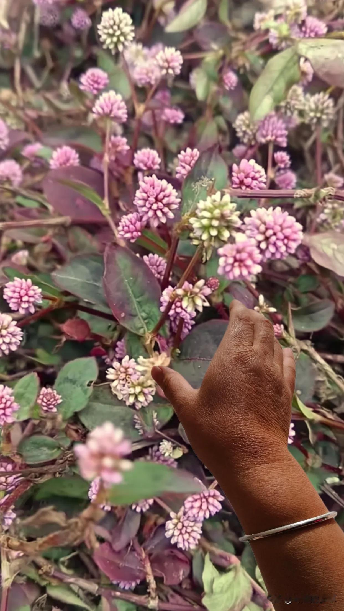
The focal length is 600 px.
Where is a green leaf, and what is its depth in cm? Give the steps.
Position in the image: (152, 483)
Edge pixels: (110, 489), (193, 478)
Span in pixels = √((193 − 110)² + (489 − 478)²) = 84 px
Real span ≈ 2.8 cm
Distance = focal length × real span ÷ span in pixels = 600 × 2.8 ÷ 84 = 20.0 cm
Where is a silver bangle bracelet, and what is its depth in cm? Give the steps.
Position in the image: (290, 527)
Edge pixels: (238, 539), (335, 514)
Span in pixels = √((335 − 238)² + (539 − 514)²) = 100 px
Real span ≈ 4.9 cm
Distance = focal length × real span ÷ span in pixels = 600 × 4.9 ÷ 100 = 29.4 cm
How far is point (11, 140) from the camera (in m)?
0.430
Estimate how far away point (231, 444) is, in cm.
29.8
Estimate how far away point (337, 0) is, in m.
0.436
